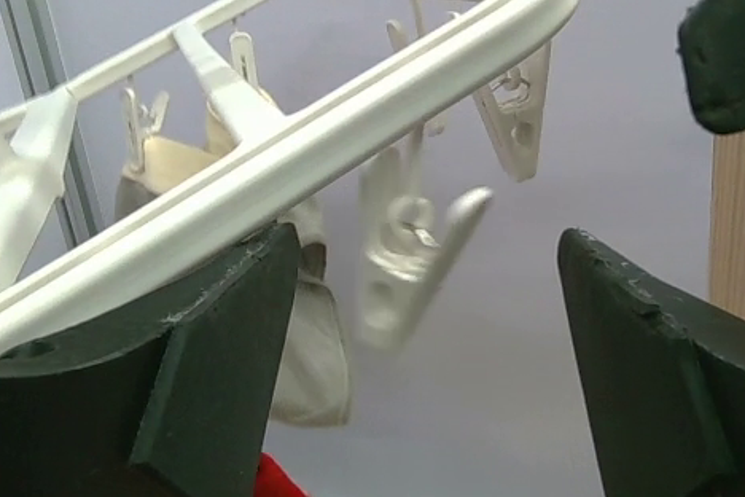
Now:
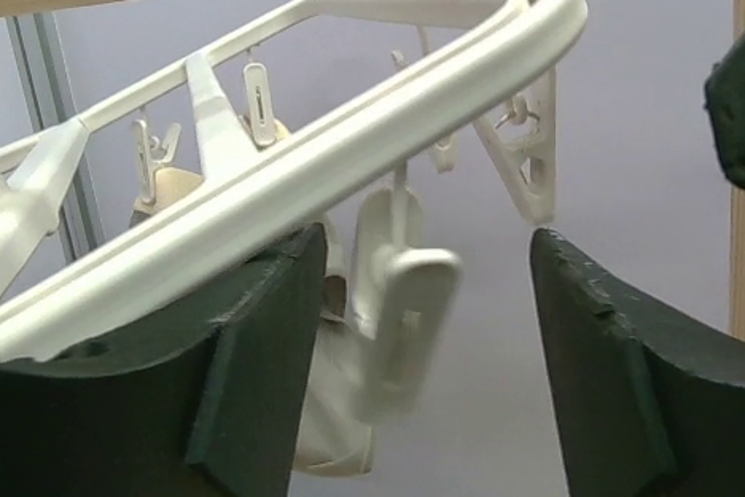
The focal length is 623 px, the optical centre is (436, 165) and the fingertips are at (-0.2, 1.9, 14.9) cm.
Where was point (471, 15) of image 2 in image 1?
out of view
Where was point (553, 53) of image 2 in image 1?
[551, 27]
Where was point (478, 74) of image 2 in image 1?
[482, 47]
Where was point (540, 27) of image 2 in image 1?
[540, 3]
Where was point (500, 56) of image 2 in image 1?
[503, 31]
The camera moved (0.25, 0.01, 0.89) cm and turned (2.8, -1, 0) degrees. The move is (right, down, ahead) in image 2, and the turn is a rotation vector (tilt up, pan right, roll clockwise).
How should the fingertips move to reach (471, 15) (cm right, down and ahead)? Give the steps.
Match in image 1: out of view, so can't triangulate
Estimated depth ≈ 17.6 cm
Right of the camera = (x − centre x) × depth ÷ focal length = (471 − 436) × 17.6 ÷ 623 = 1.0 cm
Down from the camera = (y − centre y) × depth ÷ focal length = (15 − 165) × 17.6 ÷ 623 = -4.2 cm
Offset = (right, down, depth) − fingertips = (1.0, -4.2, 17.6) − (-0.2, 1.9, 14.9) = (1.2, -6.1, 2.7) cm
Would closing now pinch that exact spot? no
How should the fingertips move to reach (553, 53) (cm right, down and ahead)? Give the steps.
Match in image 1: (551, 27)
Lens distortion: small
Without the rotation = (551, 27) rotated by (-2.8, 1, 0) degrees = (561, 58)
Disparity in x = 561 − 553 = 8 px, too small to triangulate
Estimated depth ≈ 13.7 cm
Right of the camera = (x − centre x) × depth ÷ focal length = (553 − 436) × 13.7 ÷ 623 = 2.6 cm
Down from the camera = (y − centre y) × depth ÷ focal length = (53 − 165) × 13.7 ÷ 623 = -2.5 cm
Offset = (right, down, depth) − fingertips = (2.6, -2.5, 13.7) − (-0.2, 1.9, 14.9) = (2.8, -4.4, -1.2) cm
Would closing now pinch that exact spot? no
